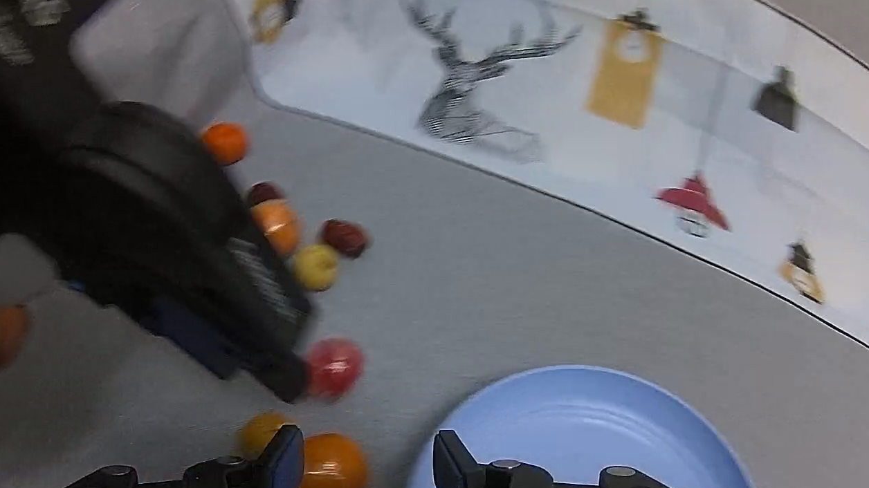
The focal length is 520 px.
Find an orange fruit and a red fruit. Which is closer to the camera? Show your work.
Orange fruit: pixel (337, 471), depth ~ 21.7 cm
Red fruit: pixel (337, 362), depth ~ 26.1 cm
Compare the depths: 21.7 < 26.1
Closer to the camera: orange fruit
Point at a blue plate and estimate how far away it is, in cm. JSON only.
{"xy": [575, 421], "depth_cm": 26.4}
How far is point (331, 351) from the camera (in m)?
0.27
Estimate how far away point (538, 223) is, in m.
0.39
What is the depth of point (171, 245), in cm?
10.7
